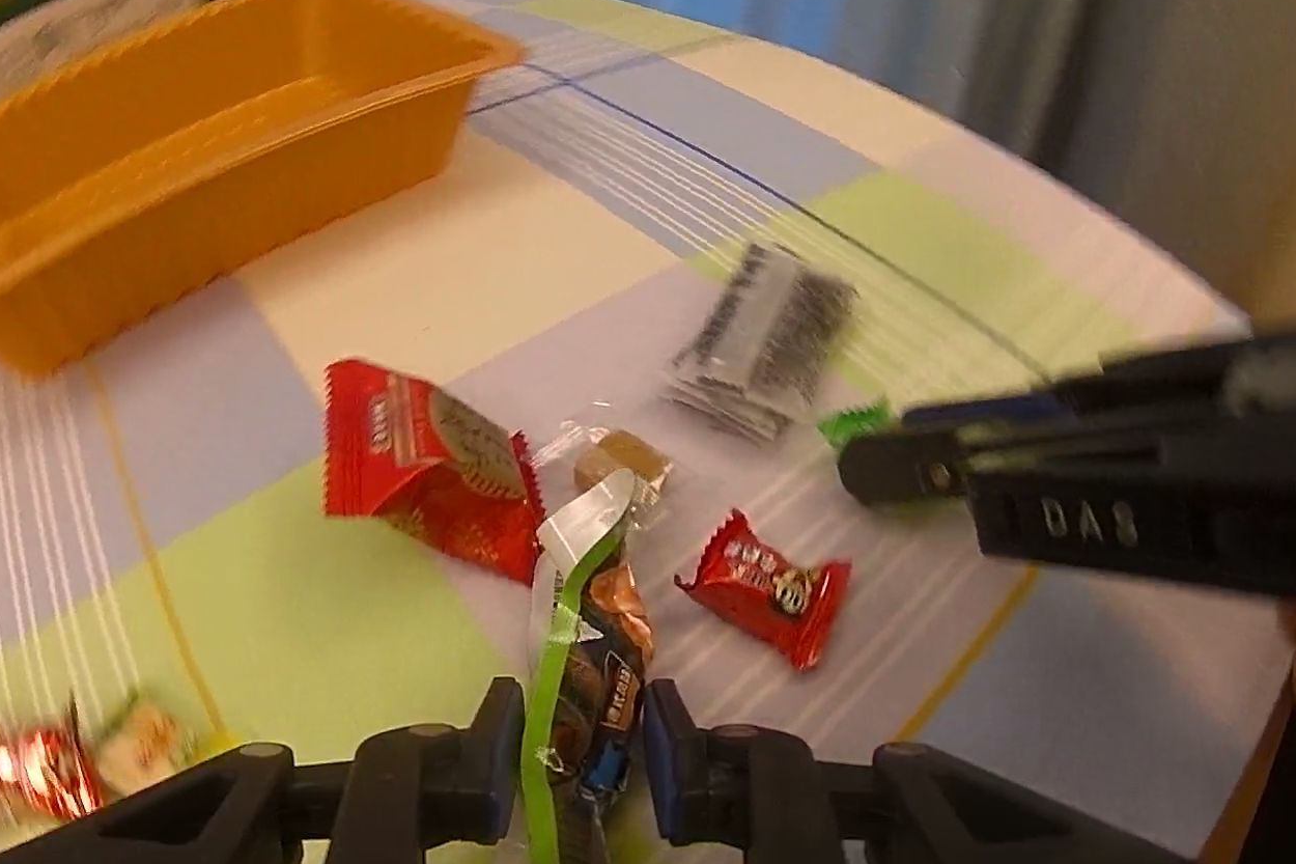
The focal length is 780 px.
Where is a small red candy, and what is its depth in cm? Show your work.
Pixel: (783, 604)
Edge pixels: (710, 539), (832, 622)
Size in pixels = sqrt((832 - 710)^2 + (622 - 539)^2) = 148 px
True size ≈ 3.7 cm
Distance = focal length * true size / size in pixels = 780 * 3.7 / 148 = 19.5 cm
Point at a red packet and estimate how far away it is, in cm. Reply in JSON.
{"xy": [414, 458], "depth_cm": 17.4}
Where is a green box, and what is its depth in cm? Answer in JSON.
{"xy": [97, 0], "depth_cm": 32.1}
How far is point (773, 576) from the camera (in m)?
0.18
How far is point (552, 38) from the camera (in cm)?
44.6
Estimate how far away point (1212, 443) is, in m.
0.10
